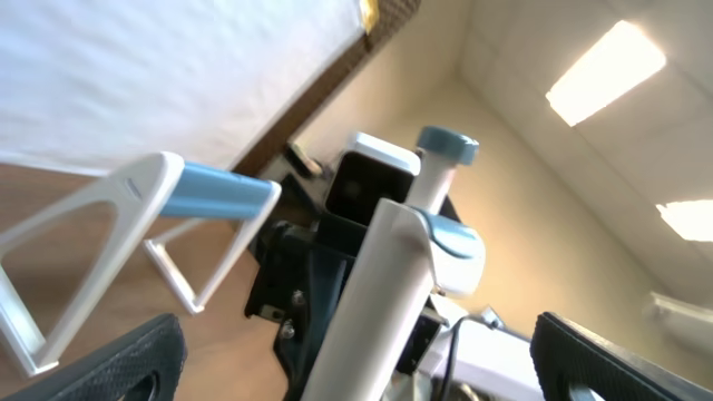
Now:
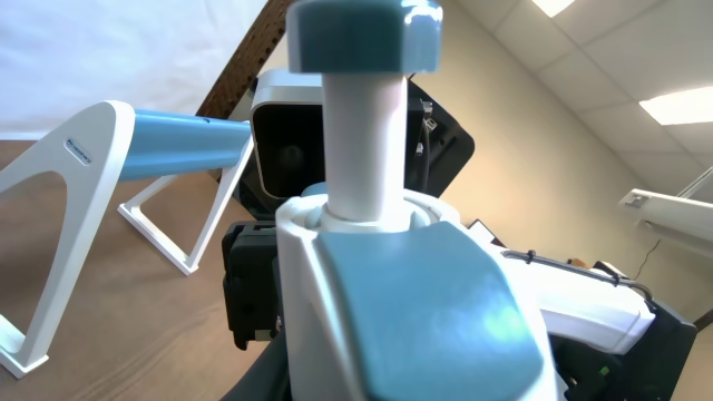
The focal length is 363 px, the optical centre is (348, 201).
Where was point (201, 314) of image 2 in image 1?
[196, 354]
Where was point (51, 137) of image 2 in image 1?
[115, 175]
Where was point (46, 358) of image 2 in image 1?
[56, 363]
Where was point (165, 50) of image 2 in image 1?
[215, 116]
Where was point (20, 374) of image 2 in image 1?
[32, 374]
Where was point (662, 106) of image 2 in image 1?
[681, 220]
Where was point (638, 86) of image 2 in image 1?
[657, 193]
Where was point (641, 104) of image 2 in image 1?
[660, 213]
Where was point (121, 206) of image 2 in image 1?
[149, 242]
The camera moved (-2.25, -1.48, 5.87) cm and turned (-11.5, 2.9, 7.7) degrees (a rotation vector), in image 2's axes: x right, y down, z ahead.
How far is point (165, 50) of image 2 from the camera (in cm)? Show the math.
In image 1: (215, 116)
Lens distortion: small
Corrected for the turn = (215, 116) rotated by (11.5, -2.9, -7.7) degrees = (168, 54)
Parallax in y = 54 - 50 = 4 px, too small to triangulate
Depth ≈ 72.5 cm
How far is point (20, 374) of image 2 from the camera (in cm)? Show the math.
In image 1: (32, 374)
Lens distortion: small
Corrected for the turn = (32, 374) rotated by (11.5, -2.9, -7.7) degrees = (47, 336)
Parallax in y = 336 - 374 = -38 px
Pixels from centre = 336 - 201 = 135 px
Depth = (focal length * move down - pixels from centre * move ahead) / parallax = (363 * (-1.48) - 135 * 5.87) / (-38) = (-537.24 - 792.45) / (-38) = -1329.69 / (-38) = 35.0 cm
